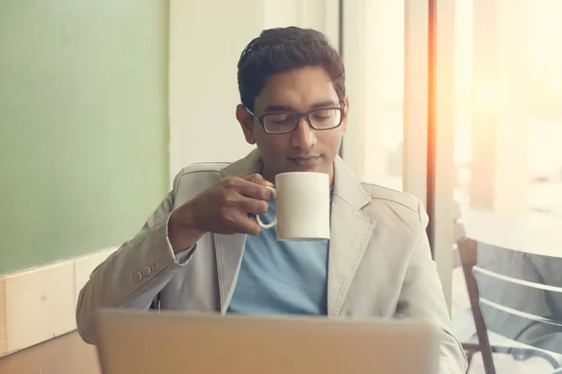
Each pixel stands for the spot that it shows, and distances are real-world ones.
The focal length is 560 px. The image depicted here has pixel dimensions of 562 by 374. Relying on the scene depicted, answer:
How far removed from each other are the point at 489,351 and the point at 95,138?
1142 mm

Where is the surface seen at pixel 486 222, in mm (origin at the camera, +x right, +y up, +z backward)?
(540, -95, -1468)

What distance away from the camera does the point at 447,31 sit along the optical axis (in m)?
1.49

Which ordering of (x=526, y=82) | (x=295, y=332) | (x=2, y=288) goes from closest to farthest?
1. (x=295, y=332)
2. (x=2, y=288)
3. (x=526, y=82)

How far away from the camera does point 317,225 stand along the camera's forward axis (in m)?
0.86

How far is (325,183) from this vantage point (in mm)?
869

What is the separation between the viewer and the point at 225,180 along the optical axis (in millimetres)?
902

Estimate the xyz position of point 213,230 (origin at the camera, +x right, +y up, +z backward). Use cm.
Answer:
(-11, -7, -92)

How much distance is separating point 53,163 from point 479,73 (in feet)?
3.45

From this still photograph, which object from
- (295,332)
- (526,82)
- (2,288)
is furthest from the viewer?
(526,82)

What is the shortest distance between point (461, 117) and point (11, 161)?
1.08 m

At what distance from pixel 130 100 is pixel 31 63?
35 centimetres

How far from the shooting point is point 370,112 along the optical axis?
1.61 metres

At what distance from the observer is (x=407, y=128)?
1.53 meters

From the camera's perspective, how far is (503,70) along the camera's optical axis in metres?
1.42

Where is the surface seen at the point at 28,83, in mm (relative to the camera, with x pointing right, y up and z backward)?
(-486, 199, -1078)

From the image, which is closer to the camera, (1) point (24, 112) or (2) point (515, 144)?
(1) point (24, 112)

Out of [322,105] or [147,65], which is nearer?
[322,105]

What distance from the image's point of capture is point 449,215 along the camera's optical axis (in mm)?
1513

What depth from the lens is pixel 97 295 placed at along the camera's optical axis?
39.0 inches

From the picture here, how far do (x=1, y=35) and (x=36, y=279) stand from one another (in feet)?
1.49

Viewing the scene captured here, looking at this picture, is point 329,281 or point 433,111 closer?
point 329,281

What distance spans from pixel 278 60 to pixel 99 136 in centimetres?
49
